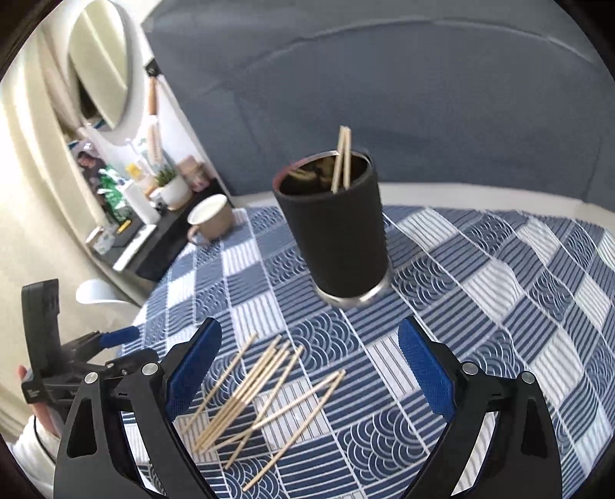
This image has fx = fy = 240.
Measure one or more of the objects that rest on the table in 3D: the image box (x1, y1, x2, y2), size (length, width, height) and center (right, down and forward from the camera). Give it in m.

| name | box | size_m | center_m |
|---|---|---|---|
| black tumbler cup | [273, 151, 391, 308] | [0.100, 0.092, 0.160] | [0.039, -0.015, 0.273] |

